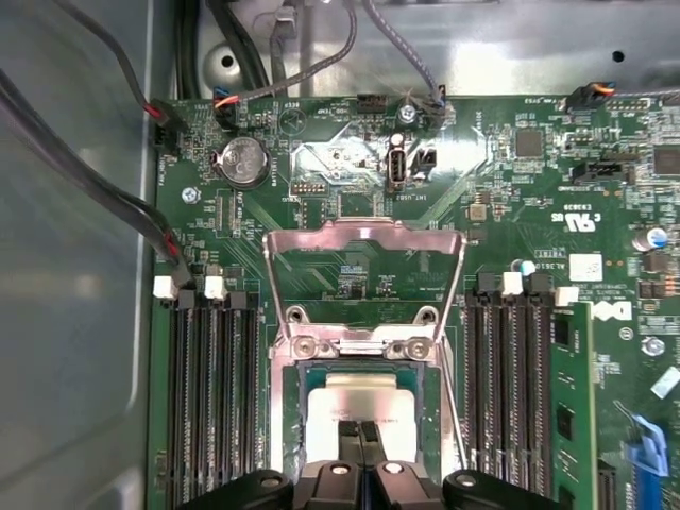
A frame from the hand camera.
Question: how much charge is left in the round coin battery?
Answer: i can't tell its charge from a photo.

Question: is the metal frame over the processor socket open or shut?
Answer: it's open

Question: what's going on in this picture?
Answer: a black gripper is reaching over the cpu socket of a green motherboard inside a metal case, with memory slots on both sides and cables along the top and left.

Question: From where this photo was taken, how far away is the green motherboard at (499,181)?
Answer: 180 millimeters

